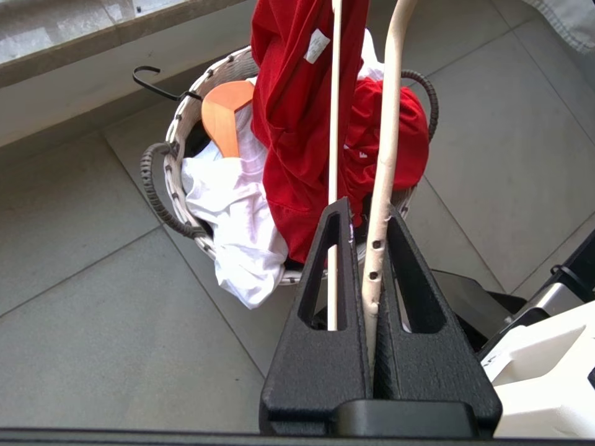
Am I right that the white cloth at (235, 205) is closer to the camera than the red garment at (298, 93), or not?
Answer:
No
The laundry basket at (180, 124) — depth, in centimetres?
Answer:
Looks like 56.6 centimetres.
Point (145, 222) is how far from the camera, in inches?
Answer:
Its depth is about 33.5 inches.
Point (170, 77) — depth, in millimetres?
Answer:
Estimated at 849 millimetres.
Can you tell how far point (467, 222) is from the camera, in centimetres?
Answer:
The camera is 102.3 centimetres from point (467, 222).
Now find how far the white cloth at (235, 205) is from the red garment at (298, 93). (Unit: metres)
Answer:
Looks like 0.195 metres.
